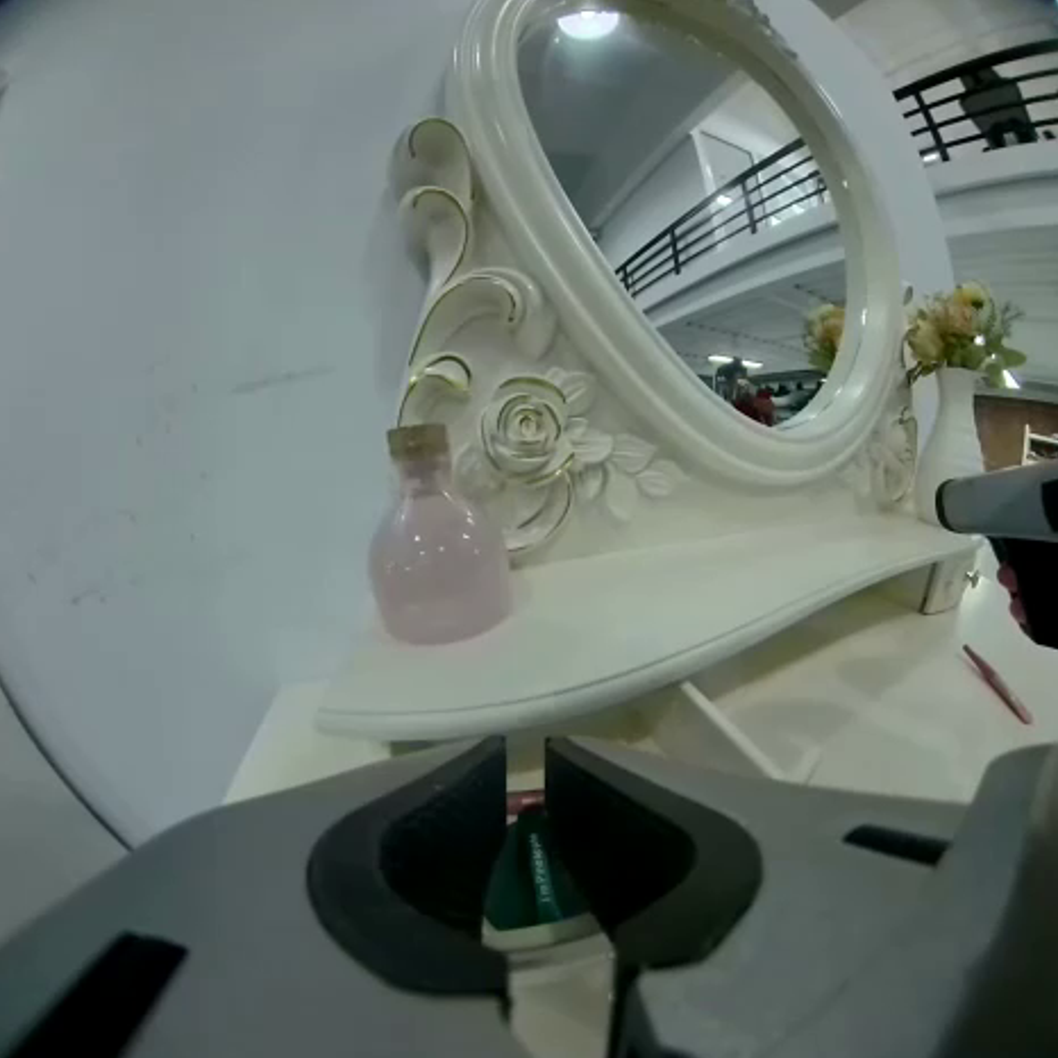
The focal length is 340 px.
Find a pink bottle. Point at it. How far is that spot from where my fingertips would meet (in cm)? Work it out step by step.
Where the fingertips would meet: pixel (544, 729), depth: about 11.0 cm
Pink bottle: pixel (439, 557), depth: about 16.3 cm
Forward = object depth - fingertip depth = 16.3 - 11.0 = 5.3 cm
Right of the fingertips: about -4.8 cm
Down from the fingertips: about -6.0 cm
Straight-line distance = sqrt(forward^2 + right^2 + down^2) = sqrt(5.3^2 + (-4.8)^2 + (-6.0)^2) = 9.3 cm
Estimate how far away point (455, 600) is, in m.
0.168
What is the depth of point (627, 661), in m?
0.141
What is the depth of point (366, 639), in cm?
17.3
